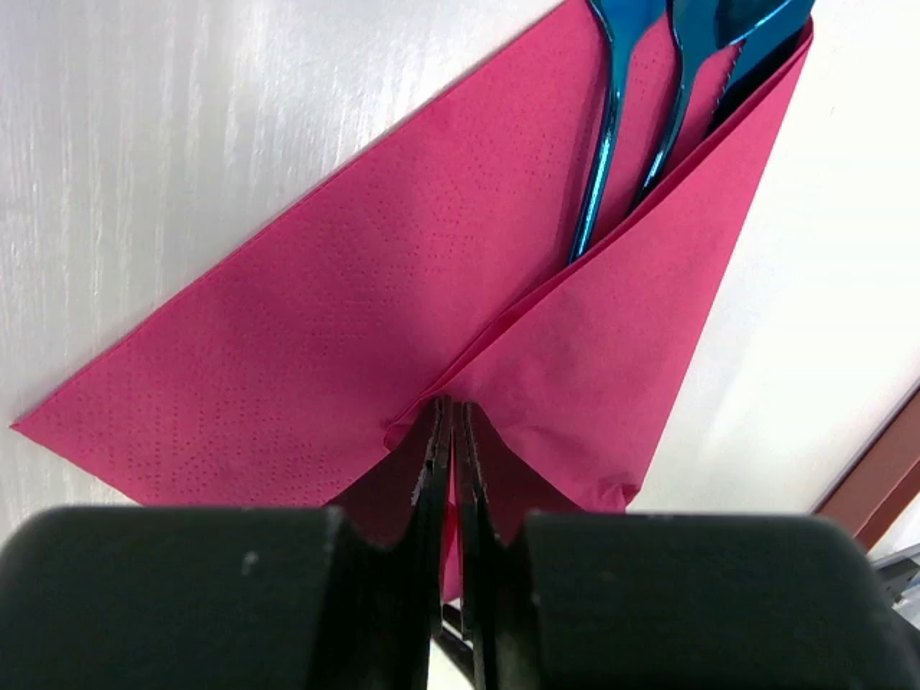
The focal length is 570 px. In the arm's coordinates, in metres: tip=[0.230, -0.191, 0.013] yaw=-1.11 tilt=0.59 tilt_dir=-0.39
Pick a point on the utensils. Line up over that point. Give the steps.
Utensils: pixel (611, 127)
Spot straight below the gripper: (440, 408)
Error right in the picture ≈ 0.040 m
Error up in the picture ≈ 0.071 m
Picture right, in the arm's axes = (cos(yaw), sin(yaw)) = (cos(-1.11), sin(-1.11)) = (0.445, -0.896)
Picture up, in the arm's axes = (-sin(yaw), cos(yaw)) = (0.896, 0.445)
Move = error right × picture right + error up × picture up = 0.040 × (0.445, -0.896) + 0.071 × (0.896, 0.445) = (0.081, -0.004) m
Goal = tip + move = (0.230, -0.191) + (0.081, -0.004) = (0.311, -0.195) m
Length of the move = √(0.081² + (-0.004)²) = 0.081 m
Lined up to begin with (within 0.02 m)? 0.081 ≥ 0.02, so no
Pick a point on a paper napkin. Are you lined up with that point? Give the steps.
Paper napkin: pixel (331, 345)
Spot straight below the gripper: (440, 408)
Error right in the picture ≈ -0.027 m
Error up in the picture ≈ 0.026 m
Picture right, in the arm's axes = (cos(yaw), sin(yaw)) = (cos(-1.11), sin(-1.11)) = (0.445, -0.896)
Picture up, in the arm's axes = (-sin(yaw), cos(yaw)) = (0.896, 0.445)
Move = error right × picture right + error up × picture up = -0.027 × (0.445, -0.896) + 0.026 × (0.896, 0.445) = (0.011, 0.036) m
Goal = tip + move = (0.230, -0.191) + (0.011, 0.036) = (0.241, -0.155) m
Length of the move = √(0.011² + 0.036²) = 0.038 m
Lined up (within 0.02 m)? 0.038 ≥ 0.02, so no
